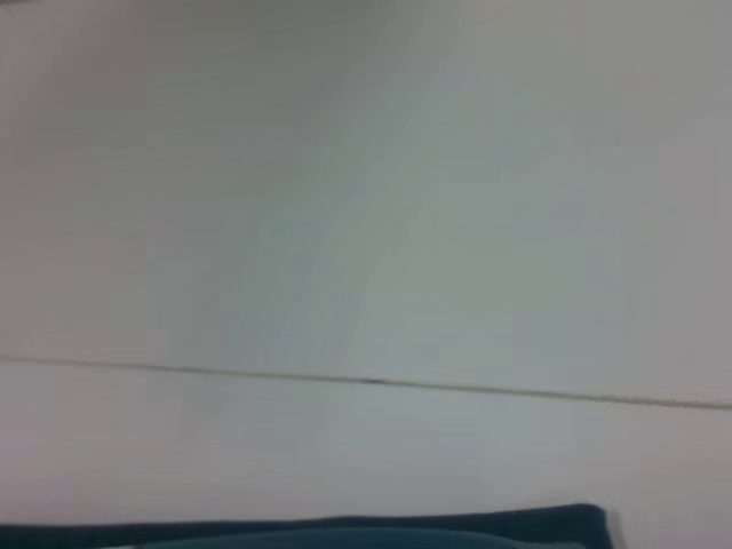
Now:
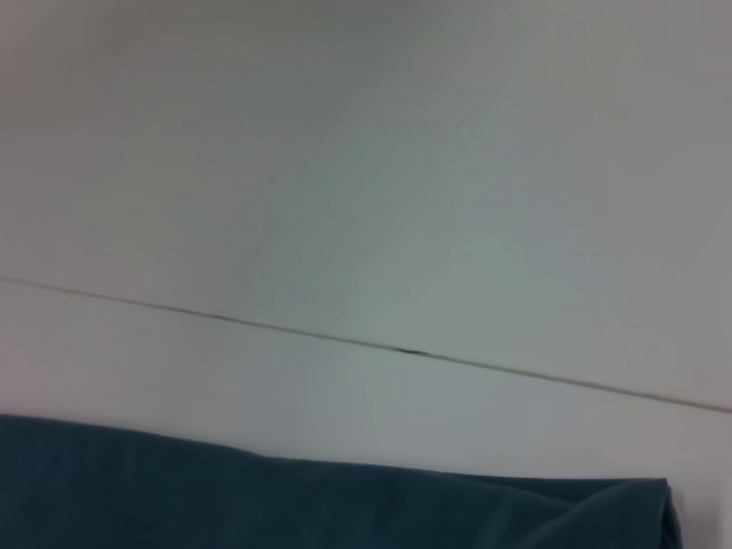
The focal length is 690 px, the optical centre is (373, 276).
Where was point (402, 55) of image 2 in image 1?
[346, 90]
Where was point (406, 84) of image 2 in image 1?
[352, 118]
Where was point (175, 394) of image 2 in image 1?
[147, 452]
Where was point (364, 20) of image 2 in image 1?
[307, 59]
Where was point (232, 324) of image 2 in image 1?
[198, 375]
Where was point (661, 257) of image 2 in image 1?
[606, 260]
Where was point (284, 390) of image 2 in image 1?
[252, 436]
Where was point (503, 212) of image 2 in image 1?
[453, 233]
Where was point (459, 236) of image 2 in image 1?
[412, 262]
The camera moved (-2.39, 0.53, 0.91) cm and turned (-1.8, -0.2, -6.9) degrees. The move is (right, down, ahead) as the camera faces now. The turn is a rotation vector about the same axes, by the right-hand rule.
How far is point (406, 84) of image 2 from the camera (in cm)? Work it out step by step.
Same point in image 1: (352, 118)
Lens distortion: small
With the camera's turn undone = (352, 118) rotated by (1.8, 0.2, 6.9) degrees = (375, 94)
Shift in x = 375 - 406 = -31 px
Pixels from centre = 375 - 373 = 2 px
Depth = (focal length * move right - pixels from centre * move ahead) / shift = (690 * (-2.39) - 2 * 0.91) / (-31) = (-1649.1 - 1.82) / (-31) = -1650.92 / (-31) = 53.3 cm
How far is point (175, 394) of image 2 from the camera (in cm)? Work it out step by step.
Same point in image 1: (147, 452)
Lens distortion: small
With the camera's turn undone = (147, 452) rotated by (1.8, 0.2, 6.9) degrees = (133, 401)
Shift in x = 133 - 175 = -42 px
Pixels from centre = 133 - 373 = -240 px
Depth = (focal length * move right - pixels from centre * move ahead) / shift = (690 * (-2.39) - (-240) * 0.91) / (-42) = (-1649.1 - (-218.4)) / (-42) = -1430.7 / (-42) = 34.1 cm
